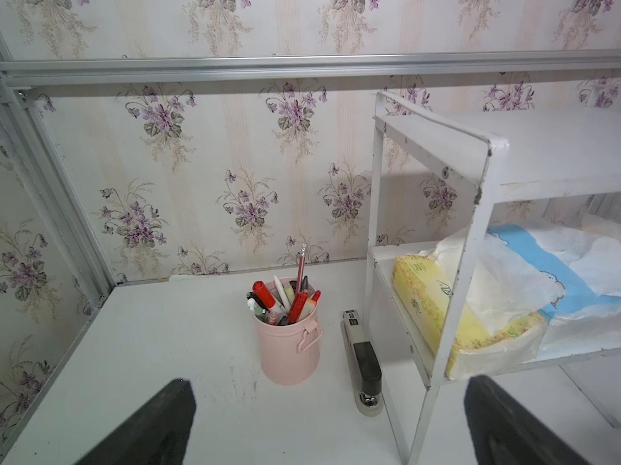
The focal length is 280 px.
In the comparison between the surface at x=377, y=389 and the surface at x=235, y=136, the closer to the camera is the surface at x=377, y=389.
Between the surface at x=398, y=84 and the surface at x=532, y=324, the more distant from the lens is the surface at x=398, y=84.
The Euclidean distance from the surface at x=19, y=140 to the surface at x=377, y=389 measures 62.8 cm.
